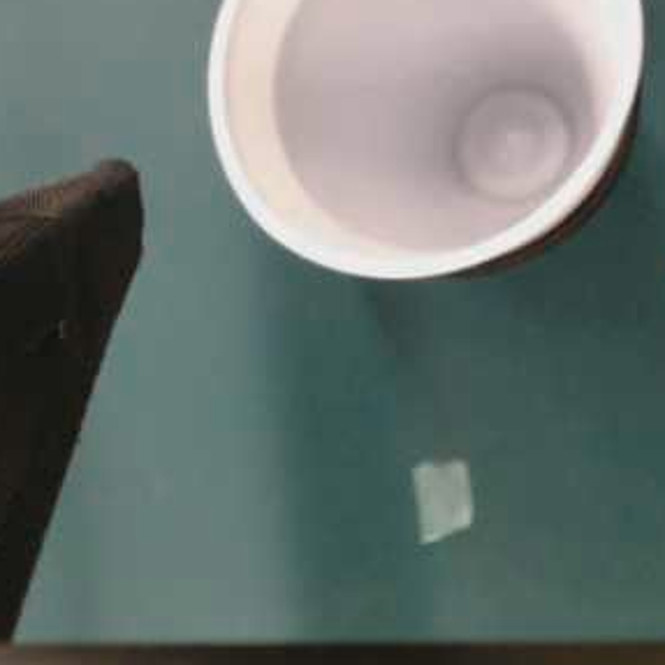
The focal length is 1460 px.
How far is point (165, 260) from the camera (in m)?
0.332
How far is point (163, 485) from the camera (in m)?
0.328
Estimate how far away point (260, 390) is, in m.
0.329
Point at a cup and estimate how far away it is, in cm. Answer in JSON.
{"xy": [429, 54], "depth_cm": 30.3}
